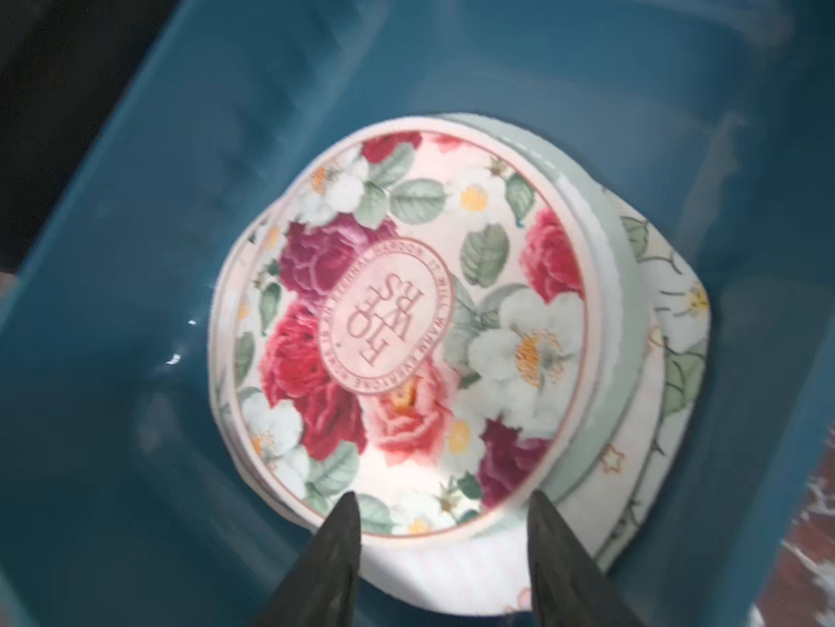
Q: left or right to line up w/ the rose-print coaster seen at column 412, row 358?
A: left
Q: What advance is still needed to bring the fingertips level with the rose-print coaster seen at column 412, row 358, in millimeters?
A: approx. 64 millimeters
